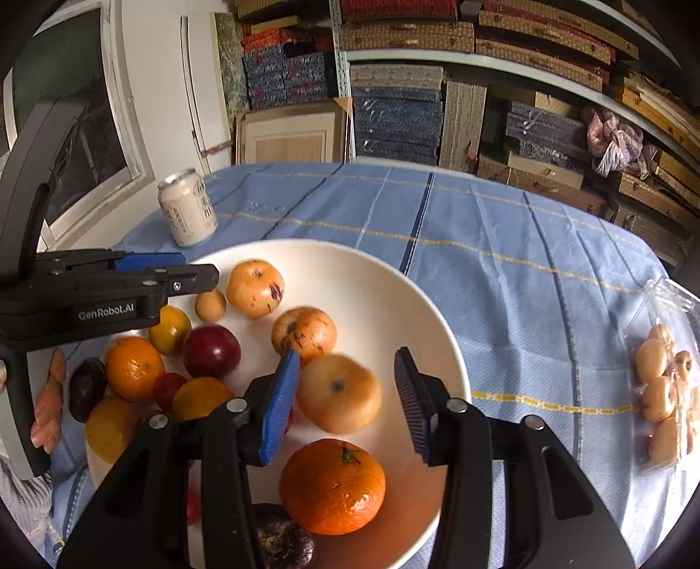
Measure the straight-line distance from the spot at x=302, y=423 to the spot at x=211, y=118. In millimetres, please. Use a full sentence. The direct distance between the spot at x=302, y=423 and the spot at x=211, y=118 works out to 1491 mm.
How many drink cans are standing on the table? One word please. One
What's the straight distance from the spot at x=474, y=225 over to the pale yellow apple located at x=339, y=394 in millimetres? Use a full sentence. Going straight from the spot at x=474, y=225 to the pale yellow apple located at x=339, y=394 covers 262 mm.
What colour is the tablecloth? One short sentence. The tablecloth is blue.
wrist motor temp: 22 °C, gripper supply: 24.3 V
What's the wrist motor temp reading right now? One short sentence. The wrist motor temperature is 22 °C.
If I'm looking through this camera, how far away is the pale yellow apple located at x=339, y=394 in millimetres? Use a full sentence. The range from the camera to the pale yellow apple located at x=339, y=394 is 123 mm.
What depth does the camera see the spot at x=523, y=304 at in millimetres? Use a full sentence. The distance between the lens and the spot at x=523, y=304 is 198 mm.
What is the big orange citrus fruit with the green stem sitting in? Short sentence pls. It is sitting in the big white bowl.
